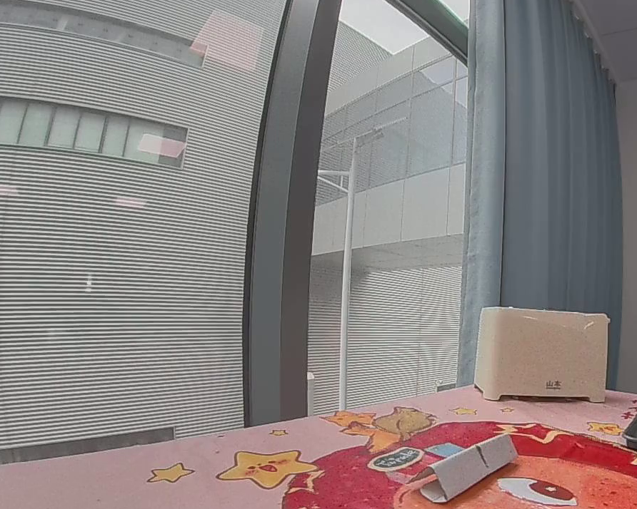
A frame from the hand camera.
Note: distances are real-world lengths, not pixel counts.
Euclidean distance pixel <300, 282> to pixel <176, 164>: 37 cm
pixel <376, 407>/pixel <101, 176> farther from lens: pixel <101, 176>
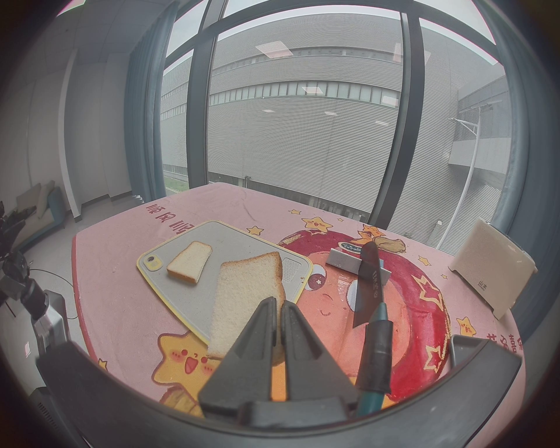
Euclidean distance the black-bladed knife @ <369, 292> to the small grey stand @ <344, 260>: 9 cm
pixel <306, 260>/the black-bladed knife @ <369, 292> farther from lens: pixel <306, 260>
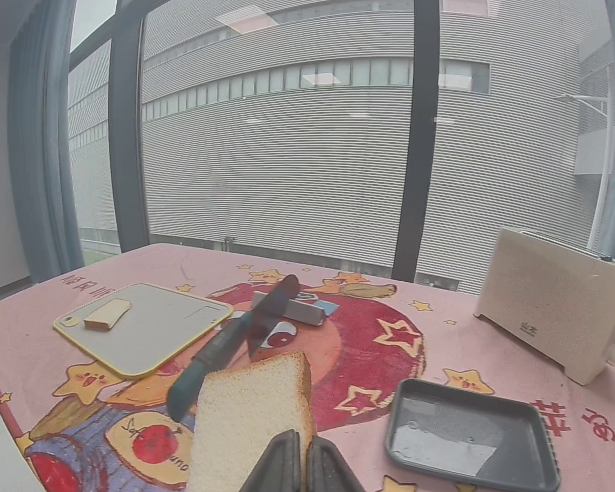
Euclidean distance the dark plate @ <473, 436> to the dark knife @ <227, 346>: 24 cm
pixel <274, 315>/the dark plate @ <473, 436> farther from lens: pixel <274, 315>
